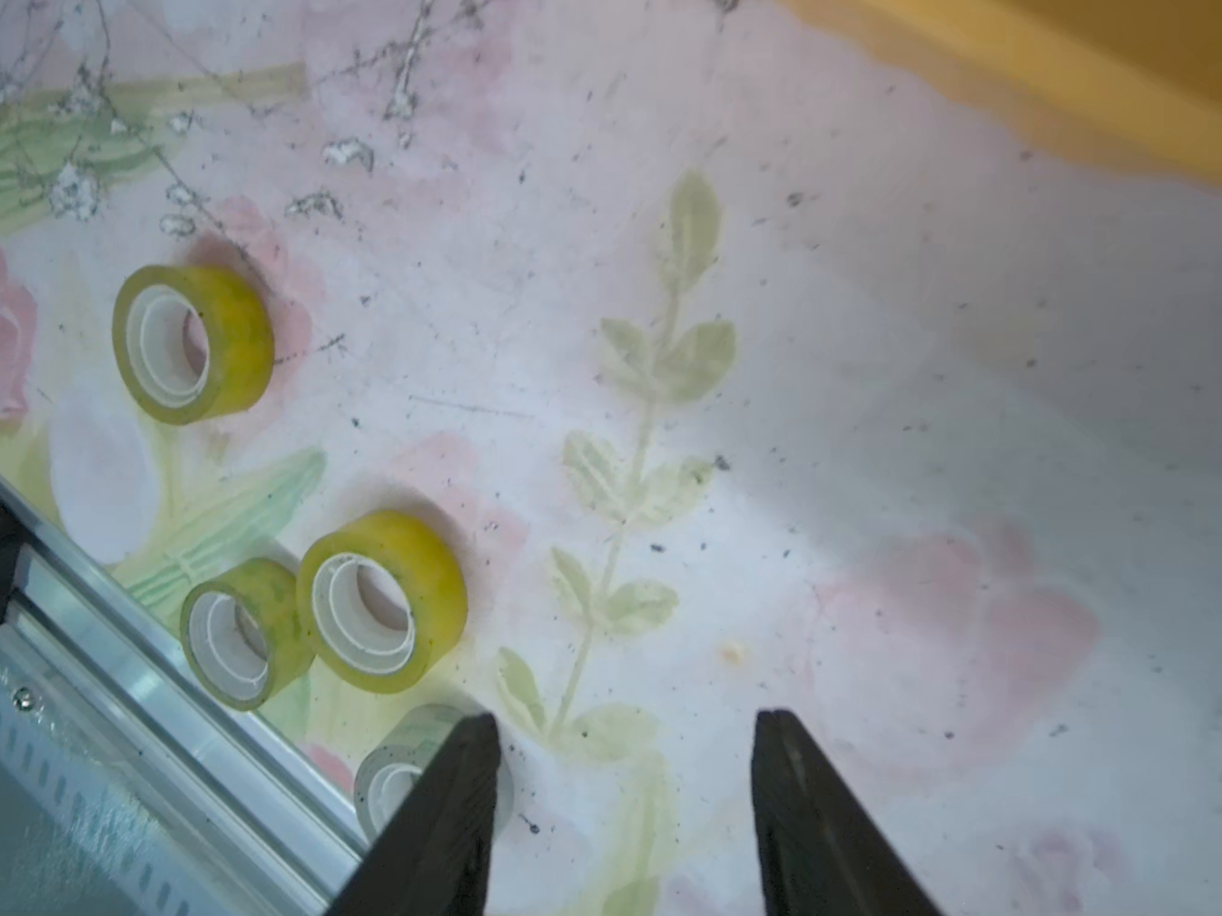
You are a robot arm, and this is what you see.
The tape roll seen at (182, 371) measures 0.050 m across.
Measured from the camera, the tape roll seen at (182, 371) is 0.200 m away.
